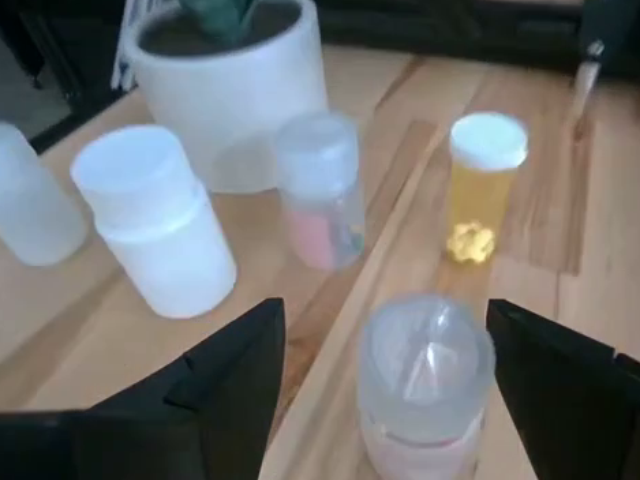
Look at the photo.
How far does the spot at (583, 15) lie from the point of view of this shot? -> ~0.287 metres
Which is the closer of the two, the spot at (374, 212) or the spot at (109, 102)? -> the spot at (374, 212)
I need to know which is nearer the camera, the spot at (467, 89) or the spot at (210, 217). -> the spot at (210, 217)
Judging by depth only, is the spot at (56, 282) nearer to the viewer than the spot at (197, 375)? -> no
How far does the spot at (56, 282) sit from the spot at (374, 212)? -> ~0.153 metres
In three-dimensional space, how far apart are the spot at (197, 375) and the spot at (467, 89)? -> ~0.276 metres
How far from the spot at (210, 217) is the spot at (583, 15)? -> ~0.289 metres
